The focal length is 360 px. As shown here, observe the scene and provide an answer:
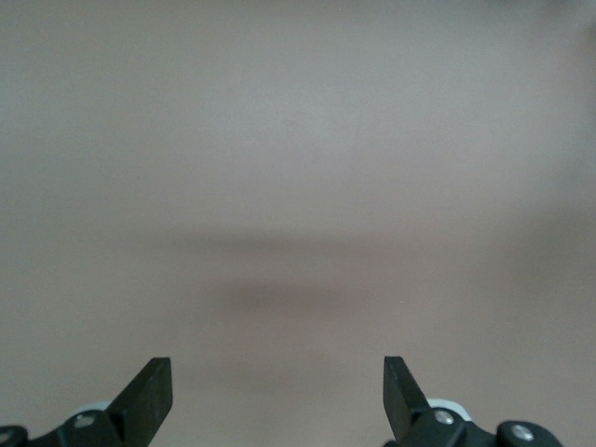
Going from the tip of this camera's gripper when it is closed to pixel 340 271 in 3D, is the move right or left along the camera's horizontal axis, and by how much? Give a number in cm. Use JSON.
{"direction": "right", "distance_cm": 7.2}

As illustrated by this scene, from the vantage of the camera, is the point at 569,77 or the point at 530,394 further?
the point at 530,394

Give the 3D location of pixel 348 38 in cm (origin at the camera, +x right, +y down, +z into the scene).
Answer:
(6.9, -27.1, 51.5)

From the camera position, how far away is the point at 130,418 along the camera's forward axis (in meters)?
0.116

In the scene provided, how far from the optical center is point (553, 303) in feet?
1.926

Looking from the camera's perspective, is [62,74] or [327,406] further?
[327,406]

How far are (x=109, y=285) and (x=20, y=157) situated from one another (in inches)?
8.86

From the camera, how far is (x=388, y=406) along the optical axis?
0.140 metres

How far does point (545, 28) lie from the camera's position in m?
0.522

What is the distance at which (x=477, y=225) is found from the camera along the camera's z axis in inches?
22.17

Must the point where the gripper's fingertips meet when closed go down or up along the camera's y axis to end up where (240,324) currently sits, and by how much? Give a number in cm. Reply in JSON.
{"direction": "down", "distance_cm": 9.2}

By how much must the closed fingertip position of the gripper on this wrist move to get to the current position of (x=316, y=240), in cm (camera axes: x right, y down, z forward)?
(3.4, -4.2, 39.4)

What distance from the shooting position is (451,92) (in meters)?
0.531

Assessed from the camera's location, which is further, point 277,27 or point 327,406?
point 327,406

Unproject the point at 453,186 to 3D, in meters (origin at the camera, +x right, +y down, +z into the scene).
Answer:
(0.234, -0.063, 0.553)

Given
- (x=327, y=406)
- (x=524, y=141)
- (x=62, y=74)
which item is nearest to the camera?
(x=62, y=74)

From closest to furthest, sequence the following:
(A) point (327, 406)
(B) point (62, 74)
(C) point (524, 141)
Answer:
(B) point (62, 74) < (C) point (524, 141) < (A) point (327, 406)

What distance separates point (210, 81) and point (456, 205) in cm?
41.2

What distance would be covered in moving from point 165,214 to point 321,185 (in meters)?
0.240

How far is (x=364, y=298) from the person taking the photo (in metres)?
0.575

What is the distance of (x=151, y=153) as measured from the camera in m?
0.529

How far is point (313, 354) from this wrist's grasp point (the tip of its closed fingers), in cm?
44.7

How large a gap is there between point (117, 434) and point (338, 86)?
20.13 inches

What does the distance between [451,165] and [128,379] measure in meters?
0.612

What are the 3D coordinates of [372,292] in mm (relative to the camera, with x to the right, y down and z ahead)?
(114, 104, 574)

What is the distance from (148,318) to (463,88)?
0.596m

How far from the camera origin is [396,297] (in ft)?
1.890
